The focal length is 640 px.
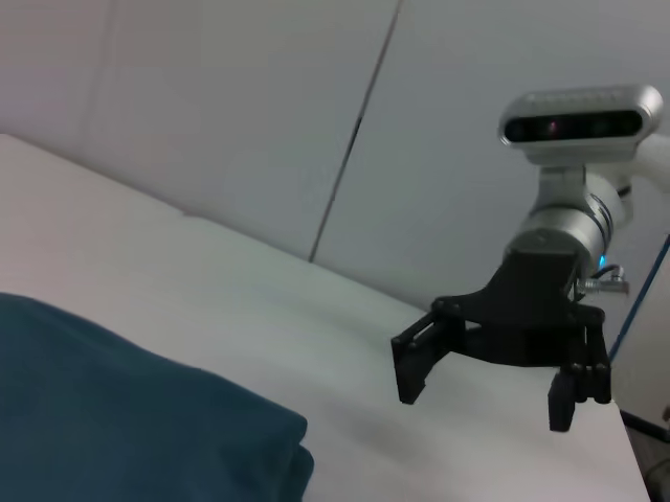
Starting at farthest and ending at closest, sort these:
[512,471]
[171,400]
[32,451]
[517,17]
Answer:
[517,17], [512,471], [171,400], [32,451]

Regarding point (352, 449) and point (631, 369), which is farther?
point (631, 369)

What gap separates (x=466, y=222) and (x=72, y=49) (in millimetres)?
605

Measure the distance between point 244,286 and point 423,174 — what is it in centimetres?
28.6

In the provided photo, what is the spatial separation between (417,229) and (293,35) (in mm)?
301

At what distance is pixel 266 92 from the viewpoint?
2.812 feet

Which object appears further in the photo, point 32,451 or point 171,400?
point 171,400

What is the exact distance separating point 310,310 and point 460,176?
275 millimetres

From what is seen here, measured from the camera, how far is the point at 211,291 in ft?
2.12

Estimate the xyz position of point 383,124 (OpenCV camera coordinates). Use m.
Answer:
(0.072, -0.169, 0.825)

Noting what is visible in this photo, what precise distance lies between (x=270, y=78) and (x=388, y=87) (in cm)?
16.0

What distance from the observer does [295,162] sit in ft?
2.83

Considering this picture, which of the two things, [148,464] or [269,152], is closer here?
[148,464]

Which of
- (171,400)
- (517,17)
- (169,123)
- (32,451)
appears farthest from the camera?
(169,123)

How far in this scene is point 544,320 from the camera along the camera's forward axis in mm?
374

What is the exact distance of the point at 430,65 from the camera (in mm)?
798

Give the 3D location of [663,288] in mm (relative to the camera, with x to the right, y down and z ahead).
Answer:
(435, 42, 836)

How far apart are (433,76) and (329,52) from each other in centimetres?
13.9

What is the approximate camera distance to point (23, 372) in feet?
1.33

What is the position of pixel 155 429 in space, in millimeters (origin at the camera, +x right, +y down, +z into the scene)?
(-105, 106, 392)

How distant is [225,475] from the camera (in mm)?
374

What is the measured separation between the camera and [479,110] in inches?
31.21

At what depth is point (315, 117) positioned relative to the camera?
2.774 feet
